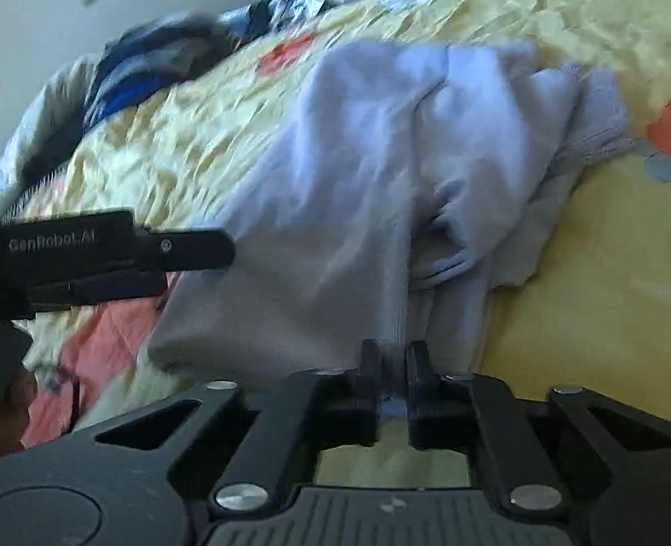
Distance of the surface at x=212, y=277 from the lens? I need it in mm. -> 188 mm
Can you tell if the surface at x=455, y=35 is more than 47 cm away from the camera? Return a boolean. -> false
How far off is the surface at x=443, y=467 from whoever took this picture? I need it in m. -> 0.124 m
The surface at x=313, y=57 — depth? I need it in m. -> 0.482 m
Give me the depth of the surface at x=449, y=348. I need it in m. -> 0.139 m
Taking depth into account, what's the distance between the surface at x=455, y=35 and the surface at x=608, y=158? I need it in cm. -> 22.5 cm
